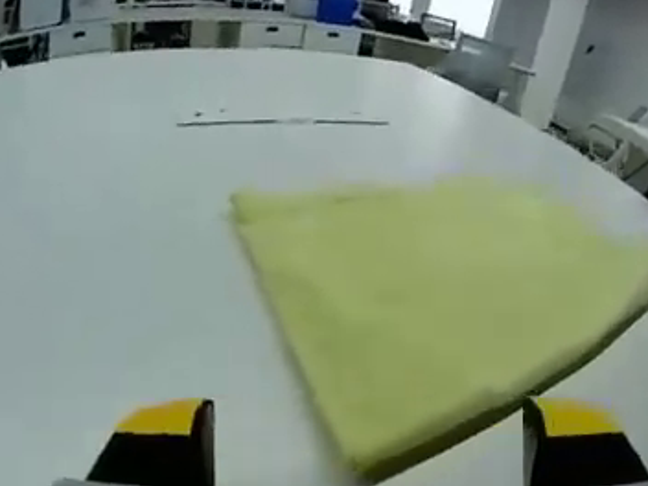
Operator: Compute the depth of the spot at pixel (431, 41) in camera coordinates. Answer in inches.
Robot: About 104.5 inches from the camera.
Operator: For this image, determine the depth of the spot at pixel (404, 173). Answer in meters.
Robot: It's about 0.403 meters away.
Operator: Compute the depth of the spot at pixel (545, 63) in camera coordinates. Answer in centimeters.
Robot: Somewhere near 353.5 centimeters.
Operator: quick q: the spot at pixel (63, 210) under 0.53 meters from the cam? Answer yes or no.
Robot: yes
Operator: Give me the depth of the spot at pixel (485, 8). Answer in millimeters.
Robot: The depth is 4359 millimeters.
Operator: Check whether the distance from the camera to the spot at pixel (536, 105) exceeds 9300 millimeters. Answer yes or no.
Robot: no
